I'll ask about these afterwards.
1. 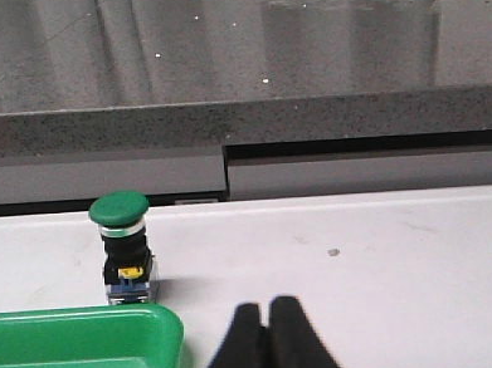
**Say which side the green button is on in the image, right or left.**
Left

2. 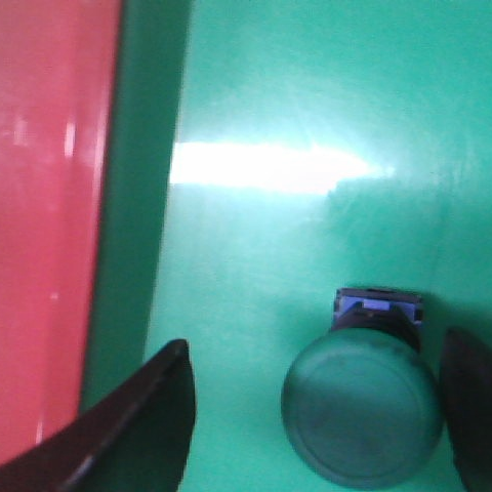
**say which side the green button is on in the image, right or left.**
Right

